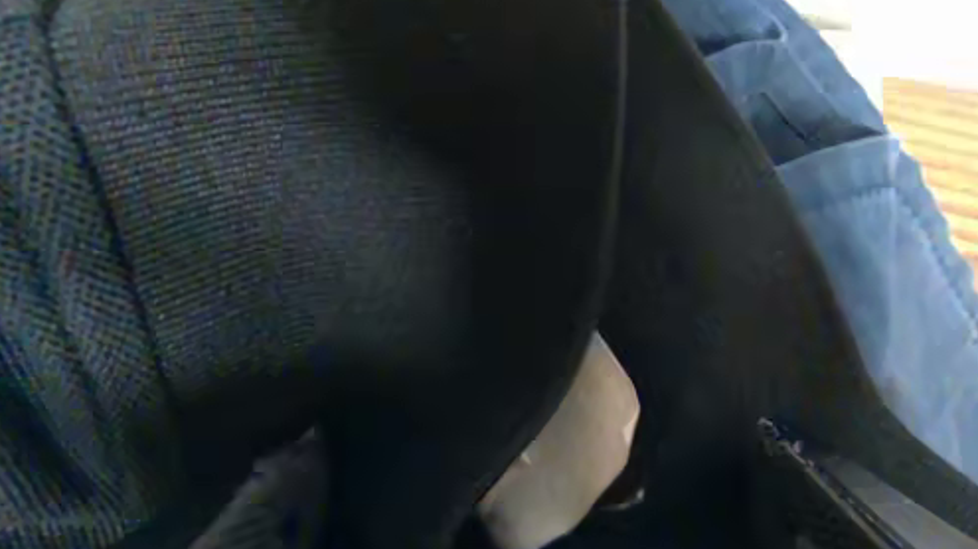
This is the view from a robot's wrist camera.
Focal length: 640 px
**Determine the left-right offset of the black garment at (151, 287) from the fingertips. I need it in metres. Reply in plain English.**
The TCP must translate sideways to align with the black garment at (151, 287), by 0.04 meters left.

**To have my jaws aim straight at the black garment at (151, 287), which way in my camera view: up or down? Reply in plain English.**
As shown by the wrist cam, the gripper reaches the black garment at (151, 287) in aim by moving up.

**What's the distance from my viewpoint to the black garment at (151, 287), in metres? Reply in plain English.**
As far as I can tell, the black garment at (151, 287) is 0.07 meters from the camera.

